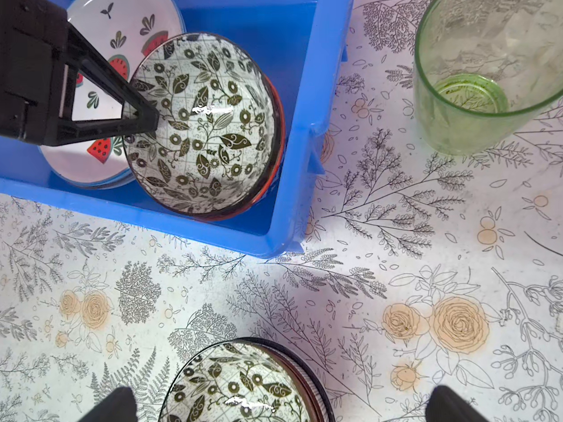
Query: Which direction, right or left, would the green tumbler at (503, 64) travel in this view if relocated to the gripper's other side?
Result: left
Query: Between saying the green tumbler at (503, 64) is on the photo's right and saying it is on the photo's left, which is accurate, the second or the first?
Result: the first
